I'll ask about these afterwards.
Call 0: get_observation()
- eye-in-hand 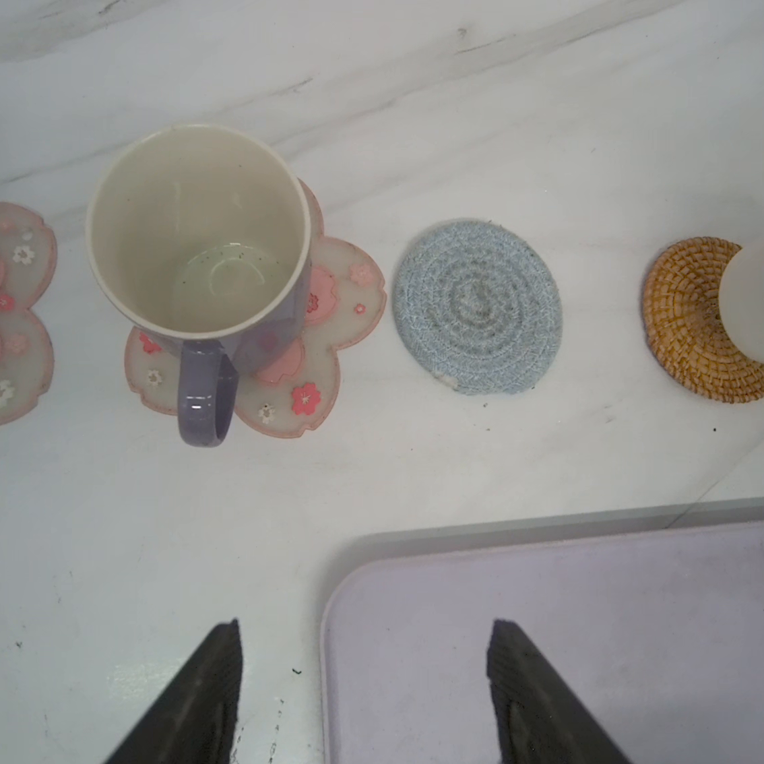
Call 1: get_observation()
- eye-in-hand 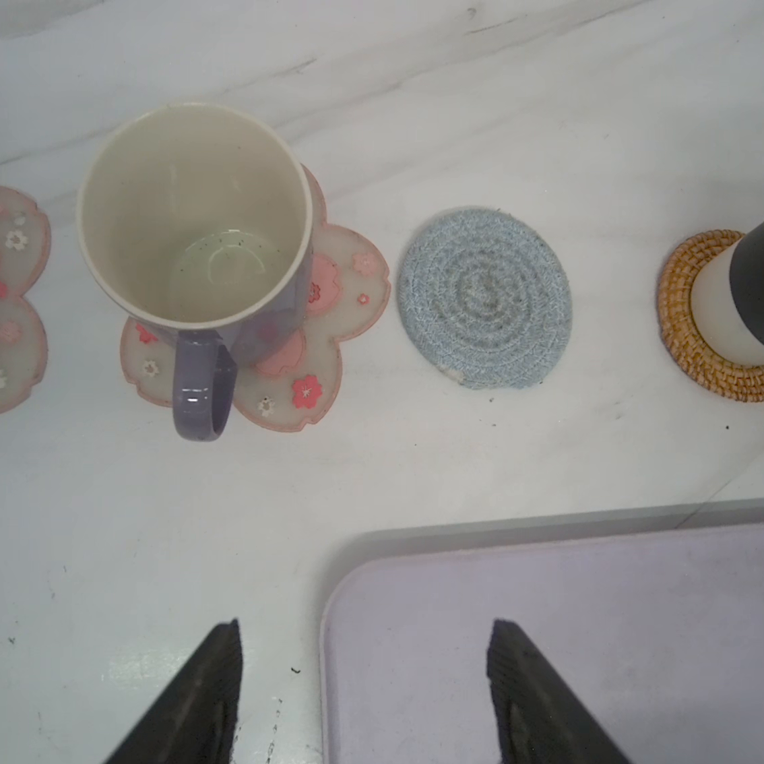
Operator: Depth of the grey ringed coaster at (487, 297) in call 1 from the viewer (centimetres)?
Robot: 27.1 cm.
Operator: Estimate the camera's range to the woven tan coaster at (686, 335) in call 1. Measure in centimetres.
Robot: 28.2 cm.
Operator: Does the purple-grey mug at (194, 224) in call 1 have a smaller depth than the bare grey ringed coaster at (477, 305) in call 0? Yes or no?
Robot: Yes.
